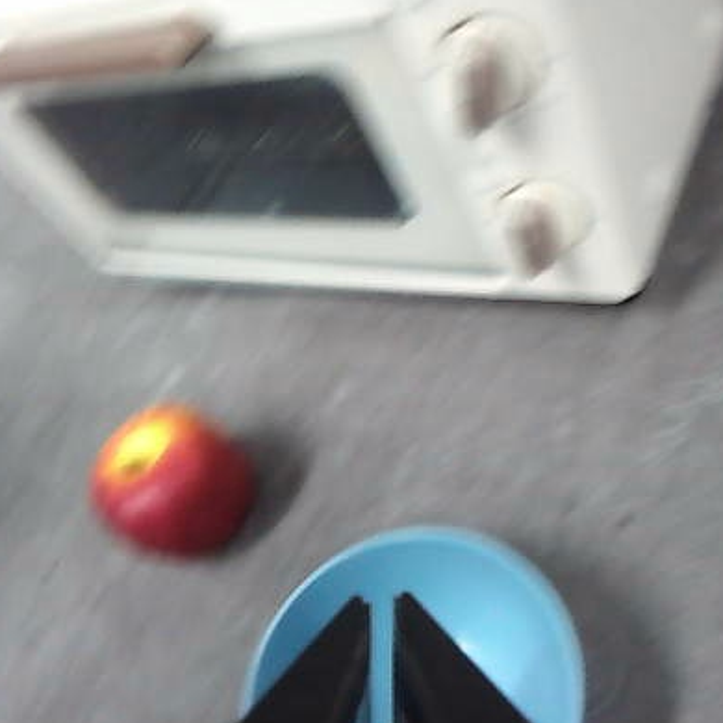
1. To tow the beige handle further from the centre of the photo, which side of it should the rope be tied to, right or left?
1. left
2. right
1
2. If the picture were mirrored top-to-bottom, would the beige handle then sit nearer the top edge than the apple?
1. yes
2. no
2
3. Suppose two copies of the apple slid sideways at the same speed in opposite directions. Which way, left or right, is the one that exits the photo last going?
1. left
2. right
2
